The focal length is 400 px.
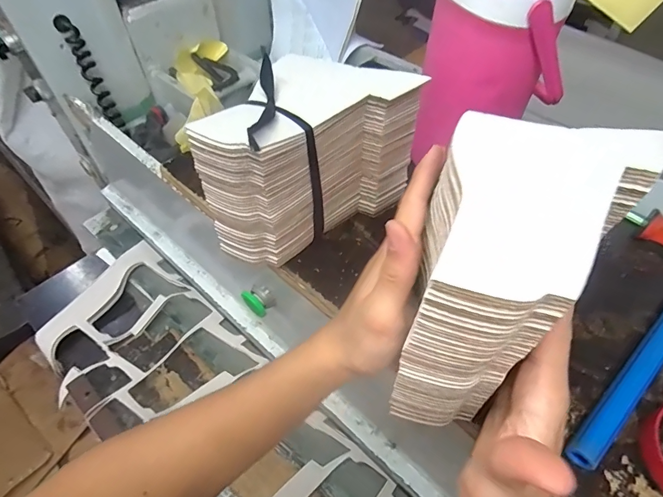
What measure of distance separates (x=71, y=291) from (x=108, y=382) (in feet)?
0.827

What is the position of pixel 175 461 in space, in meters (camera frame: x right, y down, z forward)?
(-0.107, 0.146, 0.275)

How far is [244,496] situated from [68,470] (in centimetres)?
33.9

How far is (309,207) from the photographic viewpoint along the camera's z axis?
0.373 meters

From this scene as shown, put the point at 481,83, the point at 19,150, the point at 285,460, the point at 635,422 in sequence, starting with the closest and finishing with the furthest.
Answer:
the point at 635,422
the point at 481,83
the point at 285,460
the point at 19,150

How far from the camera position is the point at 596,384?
0.327m

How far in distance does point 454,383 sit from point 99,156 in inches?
29.59

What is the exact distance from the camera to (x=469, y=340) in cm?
19.8

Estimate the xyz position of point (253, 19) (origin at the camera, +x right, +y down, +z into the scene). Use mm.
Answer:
(-154, -451, 787)

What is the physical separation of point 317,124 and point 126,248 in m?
0.657

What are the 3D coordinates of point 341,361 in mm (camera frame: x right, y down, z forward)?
(7, 73, 259)

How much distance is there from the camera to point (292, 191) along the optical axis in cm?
34.5

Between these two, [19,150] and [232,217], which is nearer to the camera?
[232,217]

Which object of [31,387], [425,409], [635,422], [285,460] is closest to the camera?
[425,409]

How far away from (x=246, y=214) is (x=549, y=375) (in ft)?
0.816

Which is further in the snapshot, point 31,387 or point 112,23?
point 31,387

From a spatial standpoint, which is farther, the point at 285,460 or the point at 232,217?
the point at 285,460

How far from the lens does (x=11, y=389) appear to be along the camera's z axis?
178.5cm

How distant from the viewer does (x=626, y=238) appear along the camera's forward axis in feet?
1.436

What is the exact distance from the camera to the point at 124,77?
694 millimetres

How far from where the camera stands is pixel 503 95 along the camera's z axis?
0.385 metres

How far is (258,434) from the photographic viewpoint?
282 mm

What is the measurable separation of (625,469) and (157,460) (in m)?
0.331
